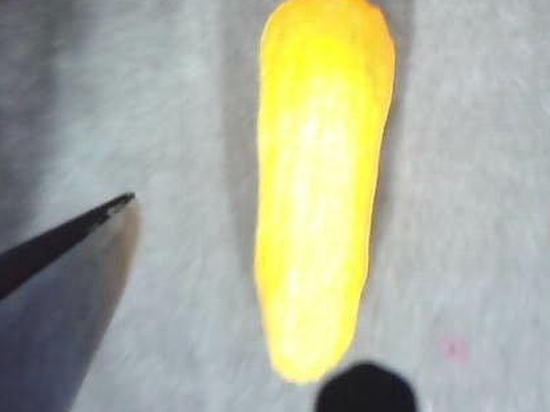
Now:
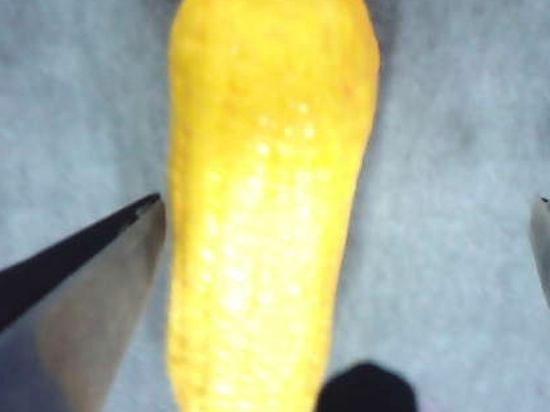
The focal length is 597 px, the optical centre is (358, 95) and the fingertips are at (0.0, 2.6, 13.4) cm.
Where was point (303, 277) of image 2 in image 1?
[344, 194]
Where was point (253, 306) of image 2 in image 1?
[311, 215]
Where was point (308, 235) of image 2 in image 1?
[346, 164]
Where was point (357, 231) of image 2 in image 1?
[388, 189]
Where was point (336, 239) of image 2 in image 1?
[367, 172]
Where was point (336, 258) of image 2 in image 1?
[368, 188]
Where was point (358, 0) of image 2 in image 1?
[378, 13]
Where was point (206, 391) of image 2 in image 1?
[280, 283]
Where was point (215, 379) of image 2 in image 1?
[287, 272]
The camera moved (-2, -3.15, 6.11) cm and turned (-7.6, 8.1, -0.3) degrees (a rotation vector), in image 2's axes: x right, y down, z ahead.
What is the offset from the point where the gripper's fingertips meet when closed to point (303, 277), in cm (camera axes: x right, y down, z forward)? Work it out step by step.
In image 1: (344, 194)
Lens distortion: small
With the camera's turn undone = (344, 194) rotated by (7.6, -8.1, 0.3) degrees = (259, 114)
Parallax in y = 114 - 277 = -163 px
Pixels from centre = 114 - 95 = 19 px
Depth = (focal length × move down - pixels from centre × move ahead) / parallax = (597 × (-3.15) - 19 × 6.11) / (-163) = (-1880.55 - 116.09) / (-163) = -1996.64 / (-163) = 12.2 cm
Right of the camera = (x - centre x) × depth / focal length = (303 - 358) × 12.2 / 597 = -1.1 cm
Down from the camera = (y - centre y) × depth / focal length = (277 - 95) × 12.2 / 597 = 3.7 cm
From the fingertips = (right, down, depth) - fingertips = (-1.1, 3.7, 12.2) - (0.0, 2.6, 13.4) = (-1.1, 1.1, -1.2) cm
Between the fingers? yes
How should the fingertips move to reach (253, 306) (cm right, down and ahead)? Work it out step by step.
In image 1: (311, 215)
Lens distortion: small
With the camera's turn undone = (311, 215) rotated by (7.6, -8.1, 0.3) degrees = (226, 135)
Parallax in y = 135 - 306 = -171 px
Pixels from centre = 135 - 95 = 40 px
Depth = (focal length × move down - pixels from centre × move ahead) / parallax = (597 × (-3.15) - 40 × 6.11) / (-171) = (-1880.55 - 244.4) / (-171) = -2124.95 / (-171) = 12.4 cm
Right of the camera = (x - centre x) × depth / focal length = (253 - 358) × 12.4 / 597 = -2.2 cm
Down from the camera = (y - centre y) × depth / focal length = (306 - 95) × 12.4 / 597 = 4.4 cm
From the fingertips = (right, down, depth) - fingertips = (-2.2, 4.4, 12.4) - (0.0, 2.6, 13.4) = (-2.2, 1.8, -1.0) cm
Between the fingers? maybe
